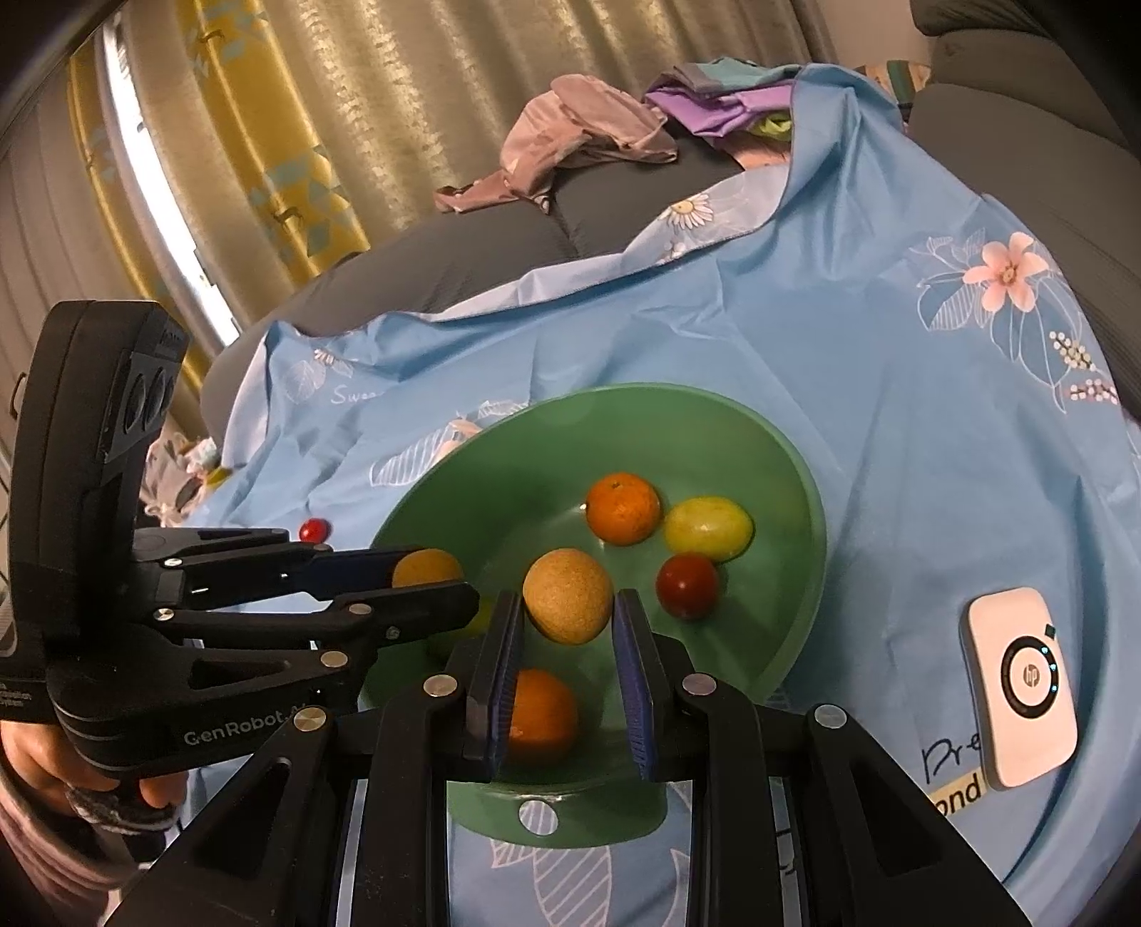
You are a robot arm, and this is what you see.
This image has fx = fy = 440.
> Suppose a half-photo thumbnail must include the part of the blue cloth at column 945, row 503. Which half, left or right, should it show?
right
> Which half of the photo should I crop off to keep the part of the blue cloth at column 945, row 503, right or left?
left
